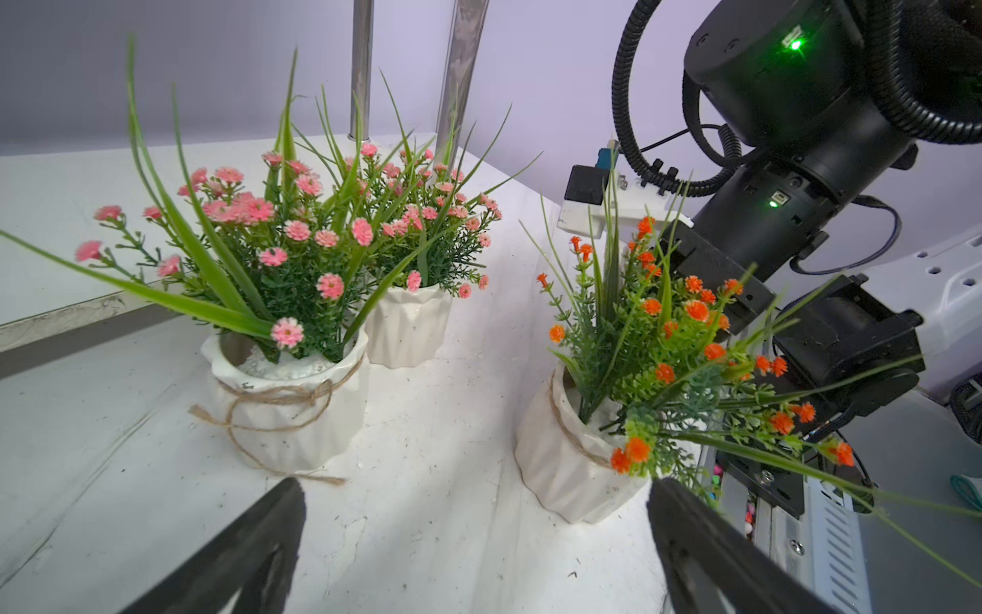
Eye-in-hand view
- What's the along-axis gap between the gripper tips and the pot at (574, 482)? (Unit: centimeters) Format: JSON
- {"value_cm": 9.2}
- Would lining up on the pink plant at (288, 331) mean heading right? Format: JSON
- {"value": false}
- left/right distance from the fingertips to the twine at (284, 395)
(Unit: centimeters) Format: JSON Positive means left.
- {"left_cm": 10.5}
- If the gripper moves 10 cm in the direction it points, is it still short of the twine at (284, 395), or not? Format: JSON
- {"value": false}
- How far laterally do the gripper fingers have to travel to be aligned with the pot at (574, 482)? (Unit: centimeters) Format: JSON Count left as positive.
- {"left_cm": -6.1}
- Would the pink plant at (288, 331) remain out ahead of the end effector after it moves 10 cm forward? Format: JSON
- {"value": false}
